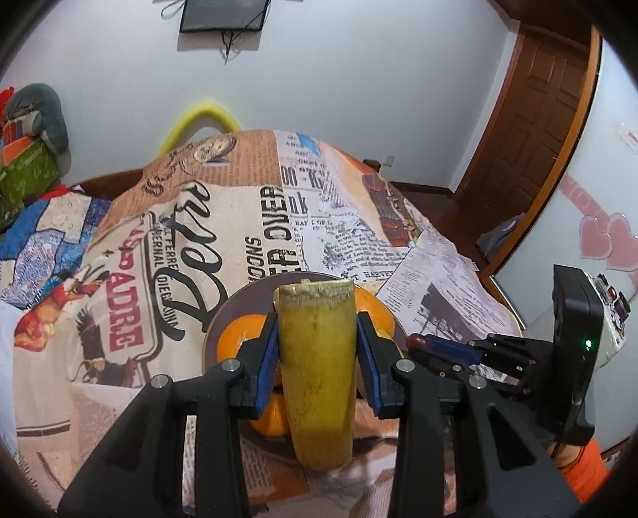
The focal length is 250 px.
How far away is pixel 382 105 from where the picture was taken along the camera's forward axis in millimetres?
1330

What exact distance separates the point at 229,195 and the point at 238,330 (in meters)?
0.276

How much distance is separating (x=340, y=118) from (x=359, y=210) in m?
1.169

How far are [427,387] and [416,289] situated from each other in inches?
10.15

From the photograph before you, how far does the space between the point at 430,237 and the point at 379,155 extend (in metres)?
1.389

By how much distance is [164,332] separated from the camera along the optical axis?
18.6 centimetres

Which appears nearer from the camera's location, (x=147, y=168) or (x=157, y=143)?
(x=147, y=168)

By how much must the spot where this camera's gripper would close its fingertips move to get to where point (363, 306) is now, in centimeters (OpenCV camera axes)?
(3.6, 0.5, 6.3)

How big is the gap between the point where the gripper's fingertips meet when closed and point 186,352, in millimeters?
137

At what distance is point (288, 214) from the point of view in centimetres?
39.0

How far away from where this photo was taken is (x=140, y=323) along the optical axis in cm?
19.0

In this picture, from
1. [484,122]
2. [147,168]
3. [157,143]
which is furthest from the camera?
[484,122]

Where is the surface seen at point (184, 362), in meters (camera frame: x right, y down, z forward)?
(-0.117, 0.090, 0.174)

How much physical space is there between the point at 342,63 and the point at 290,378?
4.889 ft

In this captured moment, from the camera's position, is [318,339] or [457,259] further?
[457,259]

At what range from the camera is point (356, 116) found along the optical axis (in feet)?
4.399

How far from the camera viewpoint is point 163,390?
2.33 inches

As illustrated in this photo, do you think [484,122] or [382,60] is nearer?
[382,60]

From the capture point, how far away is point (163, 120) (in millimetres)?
944

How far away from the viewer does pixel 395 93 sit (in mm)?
1282

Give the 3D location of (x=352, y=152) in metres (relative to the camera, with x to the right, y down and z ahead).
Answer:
(0.218, -0.708, 1.538)

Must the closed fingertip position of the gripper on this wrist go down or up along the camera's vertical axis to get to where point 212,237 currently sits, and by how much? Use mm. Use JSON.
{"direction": "up", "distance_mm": 62}

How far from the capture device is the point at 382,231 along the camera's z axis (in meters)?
0.409

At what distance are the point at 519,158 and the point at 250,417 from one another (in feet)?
7.256

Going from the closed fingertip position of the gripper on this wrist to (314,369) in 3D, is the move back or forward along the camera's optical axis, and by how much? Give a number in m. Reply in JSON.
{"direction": "back", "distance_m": 0.029}

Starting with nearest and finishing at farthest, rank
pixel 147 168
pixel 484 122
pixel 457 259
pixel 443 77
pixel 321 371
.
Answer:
pixel 321 371 → pixel 457 259 → pixel 147 168 → pixel 443 77 → pixel 484 122

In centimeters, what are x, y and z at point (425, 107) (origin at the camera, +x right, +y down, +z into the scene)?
(76.1, -107.9, 140.8)
